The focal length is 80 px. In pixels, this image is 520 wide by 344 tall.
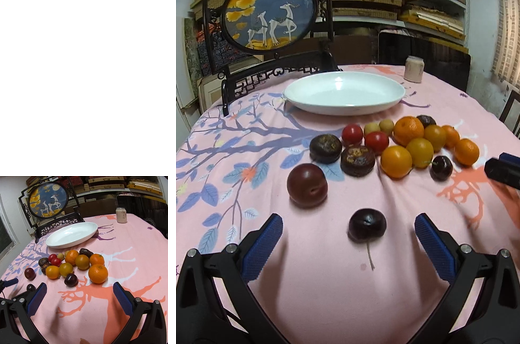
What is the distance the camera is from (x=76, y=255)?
8.27 inches

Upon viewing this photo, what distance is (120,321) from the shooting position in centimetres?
9.2

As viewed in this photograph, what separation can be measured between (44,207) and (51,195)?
10.7cm

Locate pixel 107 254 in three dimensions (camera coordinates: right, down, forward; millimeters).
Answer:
(69, -18, 228)

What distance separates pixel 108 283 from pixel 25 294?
0.594 ft

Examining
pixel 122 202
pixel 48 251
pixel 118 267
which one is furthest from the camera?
pixel 122 202

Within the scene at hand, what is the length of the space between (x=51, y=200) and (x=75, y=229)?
301 mm

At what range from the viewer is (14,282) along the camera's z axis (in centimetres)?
17.4

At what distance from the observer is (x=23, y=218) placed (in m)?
1.00

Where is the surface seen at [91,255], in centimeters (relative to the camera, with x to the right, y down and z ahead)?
(2.1, -1.3, 21.2)

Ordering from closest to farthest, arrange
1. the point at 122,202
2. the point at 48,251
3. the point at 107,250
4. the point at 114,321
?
the point at 114,321 < the point at 107,250 < the point at 48,251 < the point at 122,202

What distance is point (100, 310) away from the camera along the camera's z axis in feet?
0.39

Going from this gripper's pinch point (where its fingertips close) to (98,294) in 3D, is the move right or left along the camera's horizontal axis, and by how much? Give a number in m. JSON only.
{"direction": "right", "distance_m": 0.033}

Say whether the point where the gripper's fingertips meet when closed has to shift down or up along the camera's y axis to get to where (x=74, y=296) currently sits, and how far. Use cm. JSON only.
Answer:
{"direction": "down", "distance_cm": 3.9}

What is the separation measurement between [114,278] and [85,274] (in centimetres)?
7.1

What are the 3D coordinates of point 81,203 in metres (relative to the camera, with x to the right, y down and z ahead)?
(-0.021, -0.884, 1.010)

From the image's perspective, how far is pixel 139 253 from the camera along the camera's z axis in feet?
0.62

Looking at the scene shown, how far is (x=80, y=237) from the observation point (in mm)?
345

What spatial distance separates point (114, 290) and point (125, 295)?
0.03 metres

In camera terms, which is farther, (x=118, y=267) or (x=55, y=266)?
(x=55, y=266)

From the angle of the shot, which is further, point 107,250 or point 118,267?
point 107,250

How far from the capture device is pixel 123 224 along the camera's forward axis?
0.38 meters

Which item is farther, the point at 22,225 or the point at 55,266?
the point at 22,225

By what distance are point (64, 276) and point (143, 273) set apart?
0.19 meters

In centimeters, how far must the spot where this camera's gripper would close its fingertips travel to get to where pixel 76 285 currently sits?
5.1

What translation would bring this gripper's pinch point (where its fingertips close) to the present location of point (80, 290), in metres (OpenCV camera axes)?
(-0.002, 0.027, 0.032)

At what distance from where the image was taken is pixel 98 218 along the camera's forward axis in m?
0.55
